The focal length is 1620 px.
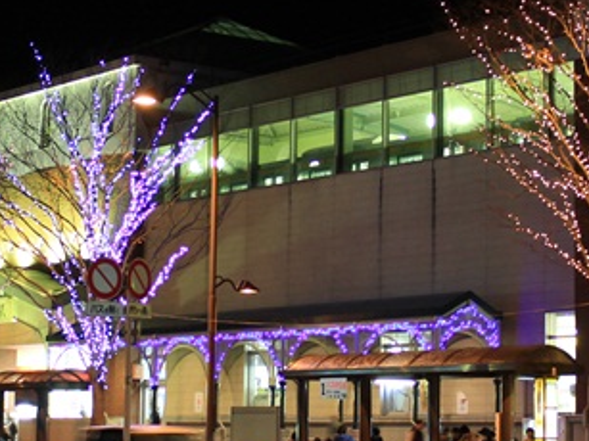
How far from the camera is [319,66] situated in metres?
53.7

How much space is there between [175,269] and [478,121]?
1435 centimetres

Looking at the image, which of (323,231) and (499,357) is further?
(323,231)

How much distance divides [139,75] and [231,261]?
717 cm

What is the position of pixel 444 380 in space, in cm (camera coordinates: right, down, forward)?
(440, 471, 4793)

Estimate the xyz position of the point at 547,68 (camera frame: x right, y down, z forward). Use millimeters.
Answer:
(5731, -3455, 36777)

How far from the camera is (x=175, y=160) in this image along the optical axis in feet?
180

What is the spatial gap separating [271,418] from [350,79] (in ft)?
48.6

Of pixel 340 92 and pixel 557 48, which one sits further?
pixel 340 92

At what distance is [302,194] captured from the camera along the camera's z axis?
53076 mm

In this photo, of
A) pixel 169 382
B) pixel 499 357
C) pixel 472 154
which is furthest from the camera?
pixel 169 382

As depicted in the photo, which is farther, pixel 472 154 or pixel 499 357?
pixel 472 154

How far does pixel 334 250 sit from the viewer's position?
51.6 meters

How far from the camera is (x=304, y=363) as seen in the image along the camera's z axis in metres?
41.4

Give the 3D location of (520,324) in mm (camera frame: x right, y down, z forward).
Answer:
(6312, 2913, 45488)

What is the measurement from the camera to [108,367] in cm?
5258

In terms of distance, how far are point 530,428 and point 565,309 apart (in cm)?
440

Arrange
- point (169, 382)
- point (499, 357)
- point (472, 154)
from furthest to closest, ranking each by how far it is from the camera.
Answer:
point (169, 382)
point (472, 154)
point (499, 357)

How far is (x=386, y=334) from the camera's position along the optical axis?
47451mm

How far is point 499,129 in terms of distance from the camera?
43896mm

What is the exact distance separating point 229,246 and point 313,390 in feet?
21.7

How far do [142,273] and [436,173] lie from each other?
32076mm

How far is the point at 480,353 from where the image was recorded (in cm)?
3722
